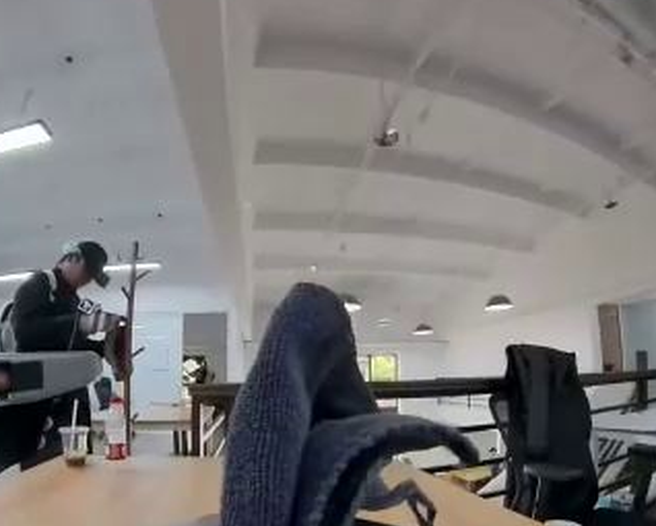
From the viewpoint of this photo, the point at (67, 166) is 309 centimeters away.
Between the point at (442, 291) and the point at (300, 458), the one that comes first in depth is the point at (300, 458).
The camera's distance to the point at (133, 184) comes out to 375 centimeters.
